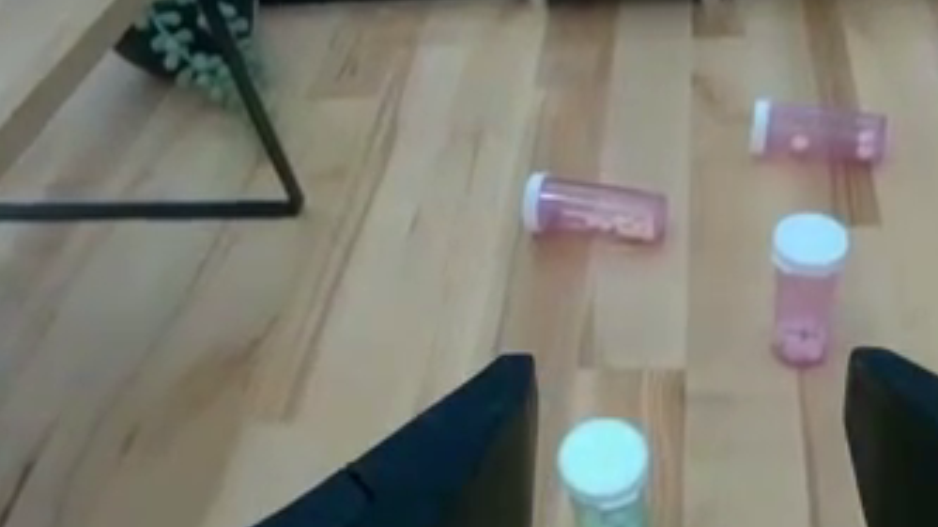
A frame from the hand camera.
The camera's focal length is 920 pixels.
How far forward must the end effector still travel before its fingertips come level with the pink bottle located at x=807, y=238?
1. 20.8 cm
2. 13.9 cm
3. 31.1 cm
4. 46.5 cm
1

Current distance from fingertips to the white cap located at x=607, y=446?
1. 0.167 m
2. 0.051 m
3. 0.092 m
1

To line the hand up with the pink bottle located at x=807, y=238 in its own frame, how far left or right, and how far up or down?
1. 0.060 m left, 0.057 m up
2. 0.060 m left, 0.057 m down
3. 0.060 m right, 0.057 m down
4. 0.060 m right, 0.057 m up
3

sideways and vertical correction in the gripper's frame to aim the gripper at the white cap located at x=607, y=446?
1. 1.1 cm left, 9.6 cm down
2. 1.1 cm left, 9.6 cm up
1

